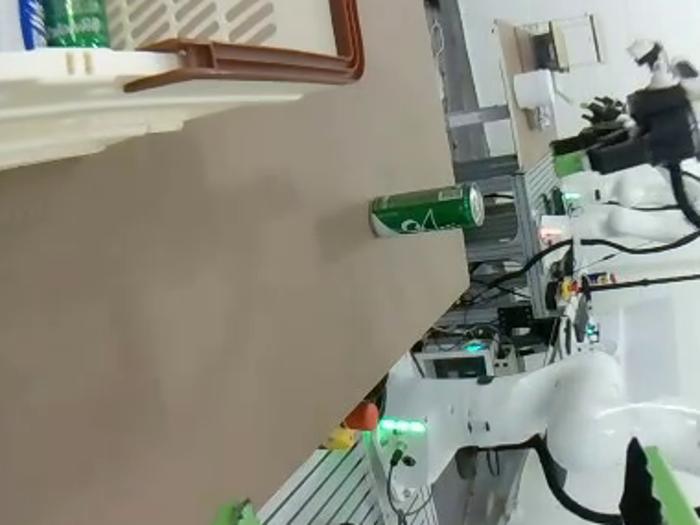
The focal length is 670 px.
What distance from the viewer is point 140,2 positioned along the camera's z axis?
38.6cm

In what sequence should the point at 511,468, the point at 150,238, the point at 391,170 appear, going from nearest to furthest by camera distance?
the point at 150,238, the point at 391,170, the point at 511,468

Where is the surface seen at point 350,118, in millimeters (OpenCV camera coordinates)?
(0, -175, 800)

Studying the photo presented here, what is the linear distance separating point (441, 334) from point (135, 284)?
2.677 metres

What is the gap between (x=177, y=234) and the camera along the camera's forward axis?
0.505 m

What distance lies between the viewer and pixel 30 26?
32.3 centimetres

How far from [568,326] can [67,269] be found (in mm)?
2749

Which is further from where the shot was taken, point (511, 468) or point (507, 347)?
point (511, 468)

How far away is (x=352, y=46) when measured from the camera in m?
0.333

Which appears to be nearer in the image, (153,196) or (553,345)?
(153,196)

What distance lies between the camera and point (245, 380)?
1.859 ft

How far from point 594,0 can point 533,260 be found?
7.597 ft

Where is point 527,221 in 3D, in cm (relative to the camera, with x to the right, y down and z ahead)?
(68.4, -16.3, 252.1)

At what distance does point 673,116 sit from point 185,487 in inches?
24.28

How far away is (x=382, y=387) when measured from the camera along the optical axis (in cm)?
105.6

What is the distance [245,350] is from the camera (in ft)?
1.875

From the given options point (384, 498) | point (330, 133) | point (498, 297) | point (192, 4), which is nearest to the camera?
point (192, 4)

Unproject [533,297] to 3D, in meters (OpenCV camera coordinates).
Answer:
(0.738, 0.136, 2.624)

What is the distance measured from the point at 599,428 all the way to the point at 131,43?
0.796 meters

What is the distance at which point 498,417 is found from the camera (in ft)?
3.245

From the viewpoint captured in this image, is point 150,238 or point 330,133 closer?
point 150,238

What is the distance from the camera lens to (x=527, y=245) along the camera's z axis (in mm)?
2547

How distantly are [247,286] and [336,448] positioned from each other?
389 mm
